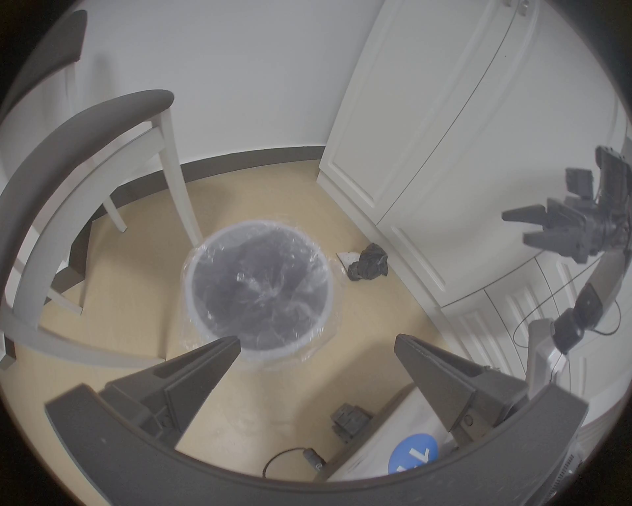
Give the 3D distance separating the spot at pixel (381,178) and the spot at pixel (369,129).
[A] 7 in
[B] 10 in

A

Give the 3D distance separating the spot at pixel (368,269) and the spot at pixel (305,216).
[A] 46 in
[B] 13 in
[C] 84 in
[D] 25 in

B

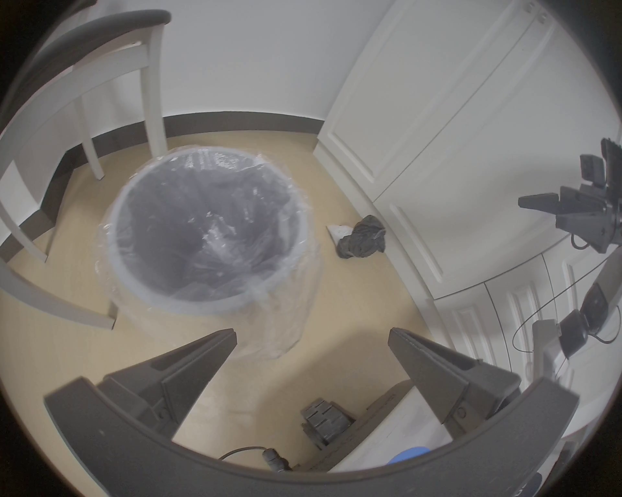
Give the 3D distance separating the spot at pixel (369,270) and the spot at pixel (339,216).
[A] 9 in
[B] 2 in
[C] 4 in
[D] 5 in

A

Give the 3D distance separating the spot at pixel (328,136) and the spot at pixel (185,179).
[A] 24 in
[B] 45 in

A

